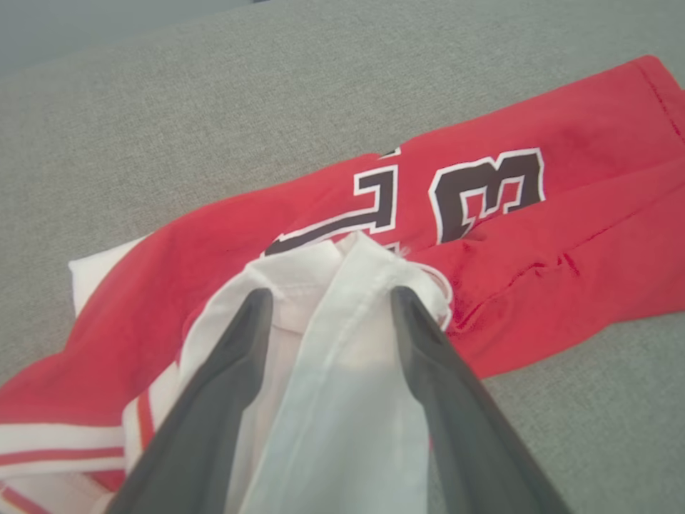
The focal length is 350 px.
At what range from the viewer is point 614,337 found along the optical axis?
178mm

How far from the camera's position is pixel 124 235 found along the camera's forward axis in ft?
0.567

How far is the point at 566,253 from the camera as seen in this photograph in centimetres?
16.7

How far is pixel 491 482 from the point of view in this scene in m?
0.058

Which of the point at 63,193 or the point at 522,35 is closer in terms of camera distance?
the point at 63,193

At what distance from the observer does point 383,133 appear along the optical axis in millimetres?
208

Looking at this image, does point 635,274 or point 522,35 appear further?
point 522,35

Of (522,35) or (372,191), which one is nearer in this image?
(372,191)

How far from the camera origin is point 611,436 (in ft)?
0.532

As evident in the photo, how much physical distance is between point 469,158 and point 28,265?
218 millimetres

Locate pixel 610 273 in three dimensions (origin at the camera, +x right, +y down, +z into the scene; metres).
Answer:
(0.130, 0.008, 0.169)

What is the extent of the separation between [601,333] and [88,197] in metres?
0.276

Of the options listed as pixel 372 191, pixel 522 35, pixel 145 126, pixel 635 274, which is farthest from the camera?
pixel 522 35

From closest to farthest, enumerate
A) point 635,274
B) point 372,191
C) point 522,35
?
point 372,191
point 635,274
point 522,35

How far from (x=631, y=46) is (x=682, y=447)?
302 millimetres

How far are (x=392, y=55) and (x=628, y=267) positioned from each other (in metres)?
0.191

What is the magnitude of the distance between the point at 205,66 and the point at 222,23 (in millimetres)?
52

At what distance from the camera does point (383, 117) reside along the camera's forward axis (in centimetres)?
21.2

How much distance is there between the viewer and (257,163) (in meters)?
0.194

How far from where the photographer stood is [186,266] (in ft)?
0.463

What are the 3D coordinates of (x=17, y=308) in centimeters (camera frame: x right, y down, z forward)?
(-15.1, 2.4, 15.5)

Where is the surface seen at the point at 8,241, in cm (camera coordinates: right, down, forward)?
(-16.9, -0.8, 16.7)

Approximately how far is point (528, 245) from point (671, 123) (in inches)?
6.36
